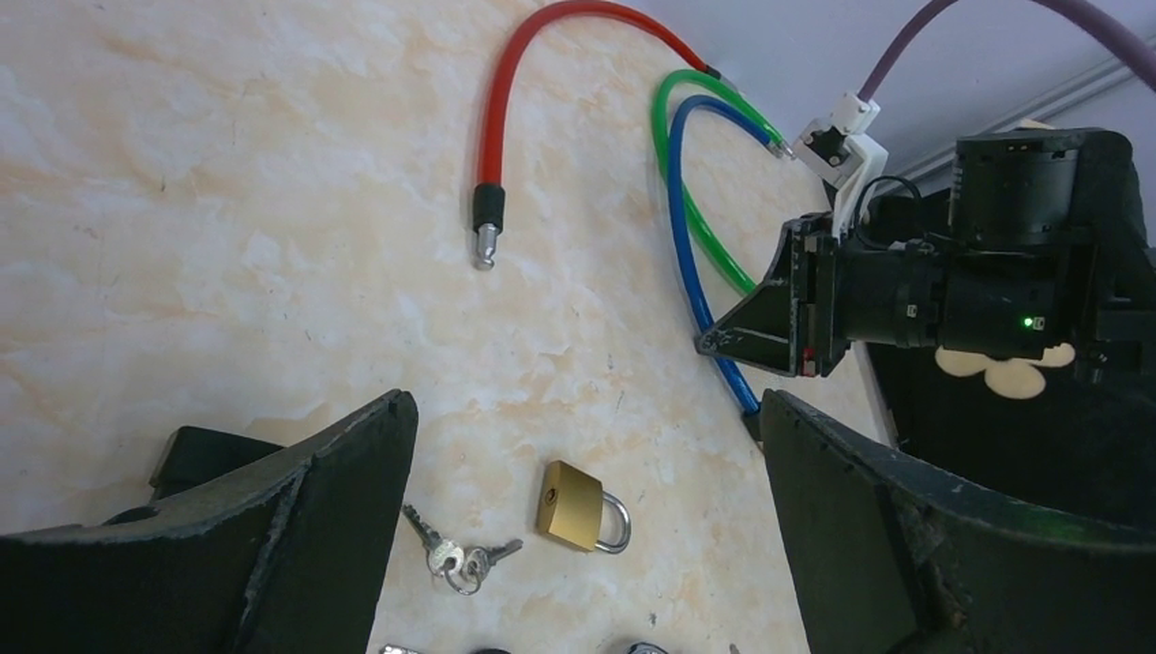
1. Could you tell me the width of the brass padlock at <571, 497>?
3.5 centimetres
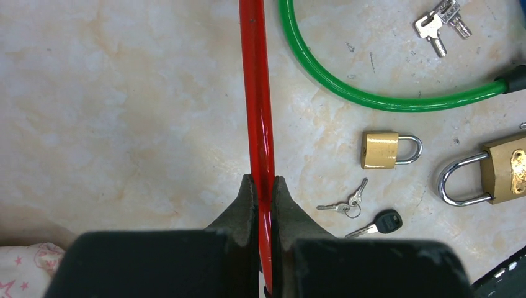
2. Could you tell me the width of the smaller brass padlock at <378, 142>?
3.5 centimetres
